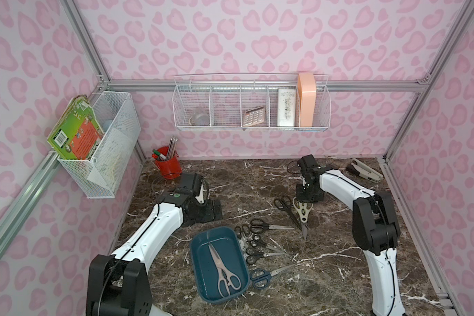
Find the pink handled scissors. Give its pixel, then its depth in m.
(227, 281), 0.854 m
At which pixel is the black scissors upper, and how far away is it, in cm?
(285, 203), 106.1 cm
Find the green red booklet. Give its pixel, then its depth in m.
(77, 133), 0.733 m
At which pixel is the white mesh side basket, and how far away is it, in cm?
(100, 176), 73.8 cm
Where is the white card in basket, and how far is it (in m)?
(286, 97), 0.933 m
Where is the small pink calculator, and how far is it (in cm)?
(255, 116), 96.4 cm
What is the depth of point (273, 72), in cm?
95.8
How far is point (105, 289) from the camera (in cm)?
46.8
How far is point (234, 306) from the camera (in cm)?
81.9
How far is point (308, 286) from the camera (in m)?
0.85
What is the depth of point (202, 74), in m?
0.96
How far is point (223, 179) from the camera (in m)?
1.16
